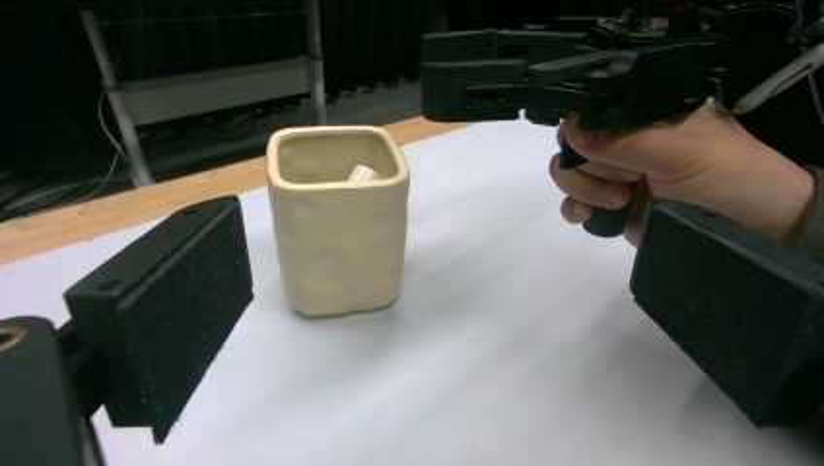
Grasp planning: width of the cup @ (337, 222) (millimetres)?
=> About 80mm.
